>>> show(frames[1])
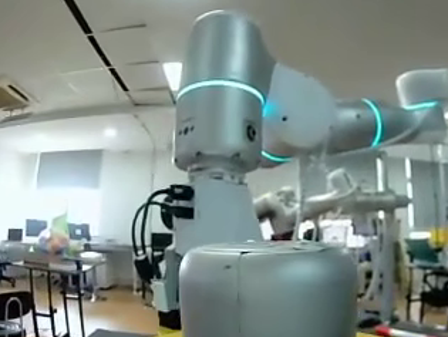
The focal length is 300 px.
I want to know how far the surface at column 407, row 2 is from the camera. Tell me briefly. 1.7 m, roughly.
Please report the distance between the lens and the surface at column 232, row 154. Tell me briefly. The depth is 0.3 m.
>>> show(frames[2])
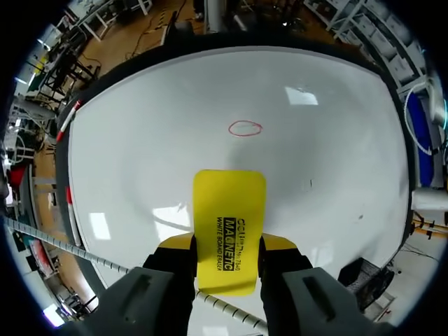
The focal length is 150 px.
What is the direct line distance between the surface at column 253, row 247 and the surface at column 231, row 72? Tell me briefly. About 0.2 m.
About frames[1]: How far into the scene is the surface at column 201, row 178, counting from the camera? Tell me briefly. Around 0.3 m.
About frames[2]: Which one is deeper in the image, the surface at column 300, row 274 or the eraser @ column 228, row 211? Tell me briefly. Farther: the eraser @ column 228, row 211
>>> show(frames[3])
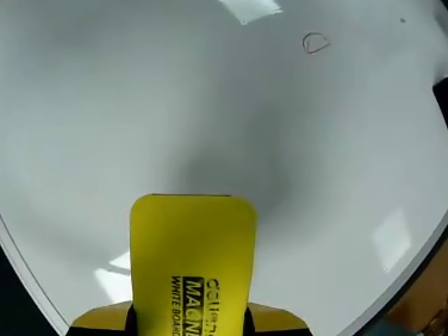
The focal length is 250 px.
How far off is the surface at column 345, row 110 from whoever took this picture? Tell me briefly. Around 0.2 m.
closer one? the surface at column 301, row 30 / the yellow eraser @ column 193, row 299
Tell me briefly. That would be the yellow eraser @ column 193, row 299.
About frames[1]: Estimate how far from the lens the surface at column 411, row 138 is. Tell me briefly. 0.5 m.
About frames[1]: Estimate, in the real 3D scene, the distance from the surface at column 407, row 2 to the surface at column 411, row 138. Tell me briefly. Close to 2.0 m.
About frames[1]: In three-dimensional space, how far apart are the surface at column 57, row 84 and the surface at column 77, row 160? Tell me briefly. 1.9 m or so.
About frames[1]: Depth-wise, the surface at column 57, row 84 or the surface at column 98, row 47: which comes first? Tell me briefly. Going with the surface at column 98, row 47.
